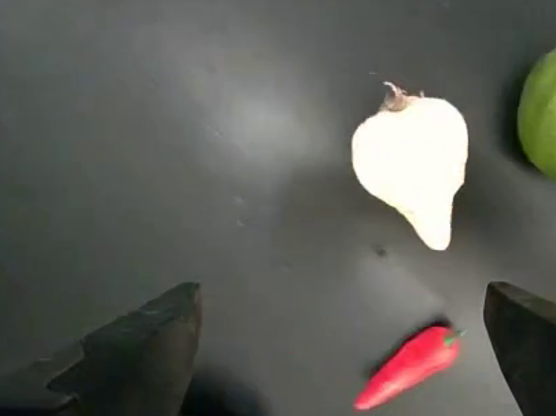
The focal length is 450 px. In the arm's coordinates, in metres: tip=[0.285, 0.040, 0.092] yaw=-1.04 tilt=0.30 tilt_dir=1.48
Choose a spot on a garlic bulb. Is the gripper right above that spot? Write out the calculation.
Garlic bulb: pixel (411, 139)
Going straight down, the gripper lands at: (387, 234)
Error right in the picture ≈ 0.010 m
Error up in the picture ≈ 0.041 m
Picture right, in the arm's axes = (cos(yaw), sin(yaw)) = (cos(-1.04), sin(-1.04)) = (0.506, -0.862)
Picture up, in the arm's axes = (-sin(yaw), cos(yaw)) = (0.862, 0.506)
Move = error right × picture right + error up × picture up = 0.010 × (0.506, -0.862) + 0.041 × (0.862, 0.506) = (0.040, 0.012) m
New position = tip + move = (0.285, 0.040) + (0.040, 0.012) = (0.325, 0.052) m
Distance to move = √(0.040² + 0.012²) = 0.042 m
Lined up (within 0.02 m)? 0.042 ≥ 0.02, so no
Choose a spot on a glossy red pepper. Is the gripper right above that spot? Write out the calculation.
Glossy red pepper: pixel (429, 352)
Going straight down, the gripper lands at: (387, 234)
Error right in the picture ≈ 0.021 m
Error up in the picture ≈ -0.048 m
Picture right, in the arm's axes = (cos(yaw), sin(yaw)) = (cos(-1.04), sin(-1.04)) = (0.506, -0.862)
Picture up, in the arm's axes = (-sin(yaw), cos(yaw)) = (0.862, 0.506)
Move = error right × picture right + error up × picture up = 0.021 × (0.506, -0.862) + (-0.048) × (0.862, 0.506) = (-0.031, -0.042) m
New position = tip + move = (0.285, 0.040) + (-0.031, -0.042) = (0.254, -0.002) m
Distance to move = √((-0.031)² + (-0.042)²) = 0.052 m
Lined up (within 0.02 m)? 0.052 ≥ 0.02, so no
